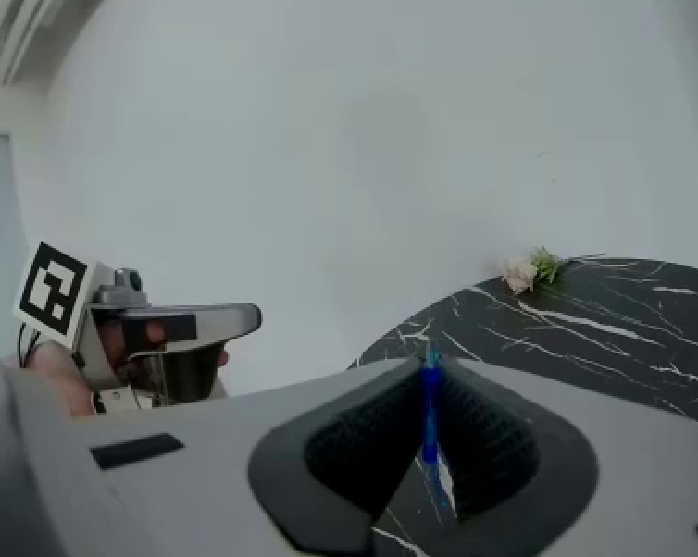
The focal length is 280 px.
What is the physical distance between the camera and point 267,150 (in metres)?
0.833

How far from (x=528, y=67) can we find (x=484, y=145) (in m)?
0.250

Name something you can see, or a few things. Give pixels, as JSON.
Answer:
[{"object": "thin blue star stick", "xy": [430, 426]}]

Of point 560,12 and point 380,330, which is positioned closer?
point 560,12

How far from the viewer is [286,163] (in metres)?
0.825

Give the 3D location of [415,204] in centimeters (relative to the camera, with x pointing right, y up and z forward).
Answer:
(17.9, 20.2, 73.3)

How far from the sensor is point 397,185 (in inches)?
28.81

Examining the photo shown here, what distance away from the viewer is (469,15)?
0.481 meters

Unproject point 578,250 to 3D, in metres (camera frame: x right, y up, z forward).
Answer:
(0.633, 0.054, 0.609)

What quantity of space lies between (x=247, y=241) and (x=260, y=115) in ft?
1.375

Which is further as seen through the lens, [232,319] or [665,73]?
[665,73]

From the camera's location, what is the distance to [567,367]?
1.139 feet

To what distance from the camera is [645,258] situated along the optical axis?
53.4 cm

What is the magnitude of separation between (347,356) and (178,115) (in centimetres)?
107.8

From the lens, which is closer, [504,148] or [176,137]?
[504,148]

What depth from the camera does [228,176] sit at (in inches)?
36.24

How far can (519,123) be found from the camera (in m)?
0.548

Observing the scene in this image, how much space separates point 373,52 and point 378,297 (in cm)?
72.3
